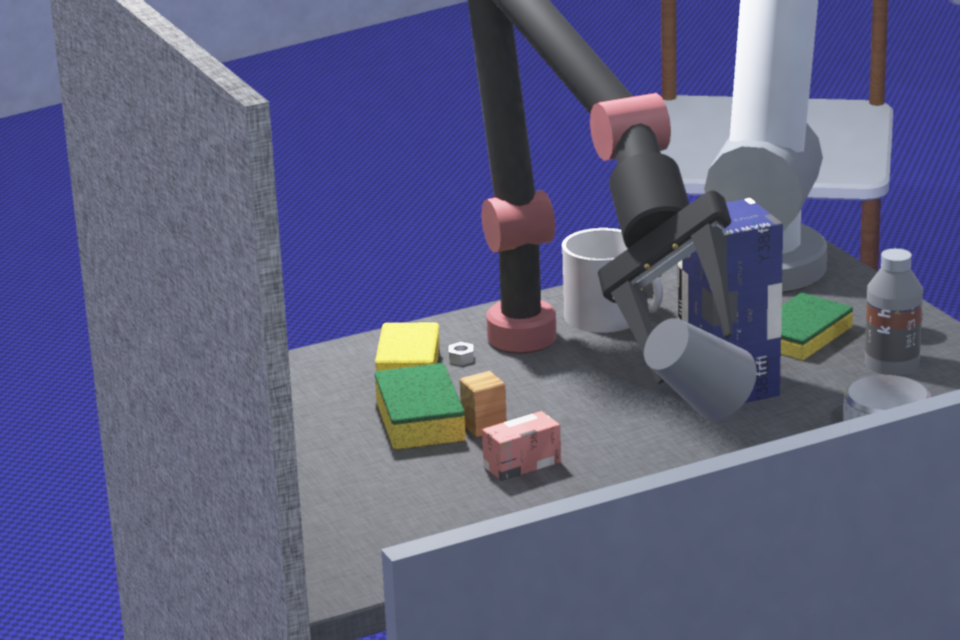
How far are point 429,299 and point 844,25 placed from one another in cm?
191.2

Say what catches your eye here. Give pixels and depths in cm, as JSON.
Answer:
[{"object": "sponge", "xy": [811, 324], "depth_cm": 256.8}]

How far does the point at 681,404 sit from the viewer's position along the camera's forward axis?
2466mm

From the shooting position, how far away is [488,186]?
210.81 inches

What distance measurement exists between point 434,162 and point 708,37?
106.0 cm

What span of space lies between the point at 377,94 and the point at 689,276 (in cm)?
354.0

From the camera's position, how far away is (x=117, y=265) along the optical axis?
7.703ft

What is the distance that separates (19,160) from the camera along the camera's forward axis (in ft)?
18.379

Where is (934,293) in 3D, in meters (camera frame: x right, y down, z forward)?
(0.892, -0.052, 4.767)

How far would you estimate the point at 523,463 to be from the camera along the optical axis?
2340 millimetres

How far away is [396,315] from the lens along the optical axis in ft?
15.633

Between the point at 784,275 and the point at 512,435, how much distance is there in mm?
497

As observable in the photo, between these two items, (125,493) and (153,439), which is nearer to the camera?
(153,439)

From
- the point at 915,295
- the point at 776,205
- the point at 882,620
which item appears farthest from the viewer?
the point at 776,205

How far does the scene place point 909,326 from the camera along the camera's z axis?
8.160 ft

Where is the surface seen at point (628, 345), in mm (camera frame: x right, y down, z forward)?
(159, 27, 2594)

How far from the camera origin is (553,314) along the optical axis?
259.4 centimetres

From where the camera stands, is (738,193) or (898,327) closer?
(898,327)
